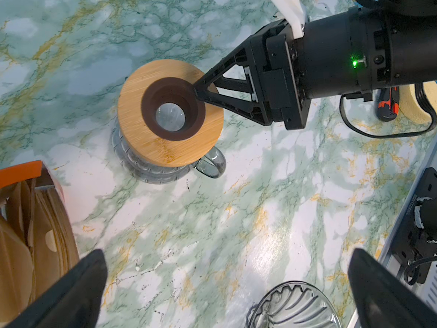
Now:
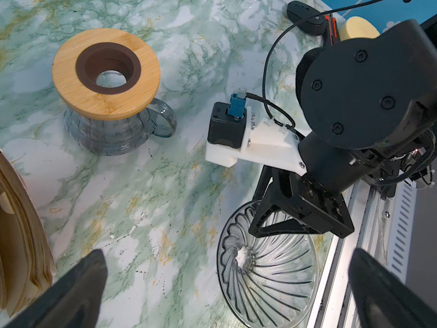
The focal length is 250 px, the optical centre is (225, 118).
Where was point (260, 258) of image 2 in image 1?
[278, 324]
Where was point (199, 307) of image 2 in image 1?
out of view
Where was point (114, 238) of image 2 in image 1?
[139, 271]
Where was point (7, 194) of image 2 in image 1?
[54, 232]
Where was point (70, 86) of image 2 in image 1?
[134, 124]
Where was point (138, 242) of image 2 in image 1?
[161, 280]
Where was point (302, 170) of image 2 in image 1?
hidden
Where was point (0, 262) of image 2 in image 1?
[34, 295]
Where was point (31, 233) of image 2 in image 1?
[68, 272]
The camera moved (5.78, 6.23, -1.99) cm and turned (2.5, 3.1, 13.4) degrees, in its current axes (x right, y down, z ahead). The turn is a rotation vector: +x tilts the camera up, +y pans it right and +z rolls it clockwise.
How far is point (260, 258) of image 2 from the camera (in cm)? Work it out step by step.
In image 1: (278, 324)
Lens distortion: small, but non-square pixels can throw off triangulation
Depth: about 30.7 cm
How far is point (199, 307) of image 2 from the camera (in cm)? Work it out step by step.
In image 1: out of view, so can't triangulate
Depth: about 28.2 cm
